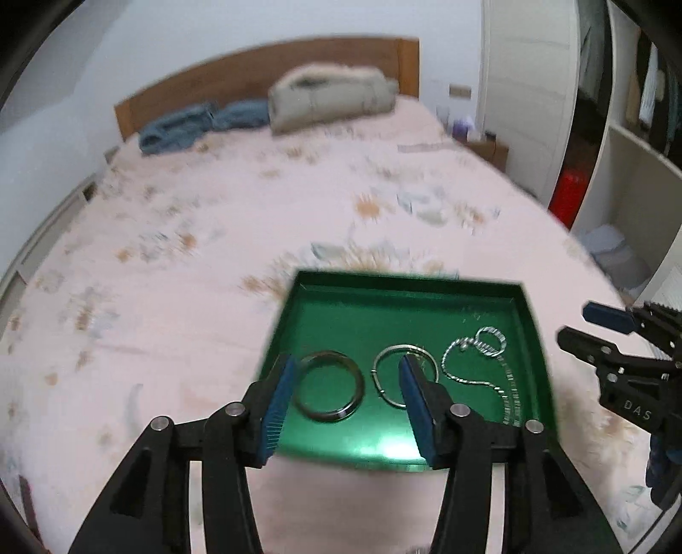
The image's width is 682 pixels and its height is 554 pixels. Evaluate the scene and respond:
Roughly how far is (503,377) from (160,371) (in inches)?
15.93

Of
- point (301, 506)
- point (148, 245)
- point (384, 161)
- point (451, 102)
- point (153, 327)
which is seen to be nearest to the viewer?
point (301, 506)

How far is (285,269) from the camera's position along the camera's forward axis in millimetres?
369

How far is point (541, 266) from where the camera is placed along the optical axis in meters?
0.349

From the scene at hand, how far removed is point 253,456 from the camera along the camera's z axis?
0.203 feet

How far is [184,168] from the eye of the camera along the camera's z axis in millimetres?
811

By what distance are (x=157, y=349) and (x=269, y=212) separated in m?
0.326

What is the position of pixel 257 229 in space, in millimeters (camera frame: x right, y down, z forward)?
(-162, -110, 447)

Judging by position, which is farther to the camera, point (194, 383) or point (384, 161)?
point (384, 161)

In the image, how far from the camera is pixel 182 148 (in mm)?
893

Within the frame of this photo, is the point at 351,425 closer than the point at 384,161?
Yes

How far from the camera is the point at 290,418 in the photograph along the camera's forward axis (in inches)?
9.10

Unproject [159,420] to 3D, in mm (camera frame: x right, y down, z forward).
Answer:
(-62, 43, 62)

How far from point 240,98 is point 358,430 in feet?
5.087

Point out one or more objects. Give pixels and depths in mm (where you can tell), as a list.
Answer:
- dark bangle (329, 385)
- green tray (328, 298): 333 mm
- pink floral sheet (192, 238): 447 mm
- thin silver bangle (385, 362)
- twisted silver ring (490, 340)
- silver chain (515, 405)

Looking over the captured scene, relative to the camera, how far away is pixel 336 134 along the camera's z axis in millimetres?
840

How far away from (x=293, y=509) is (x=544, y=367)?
283mm

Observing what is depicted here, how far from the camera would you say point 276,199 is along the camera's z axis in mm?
525
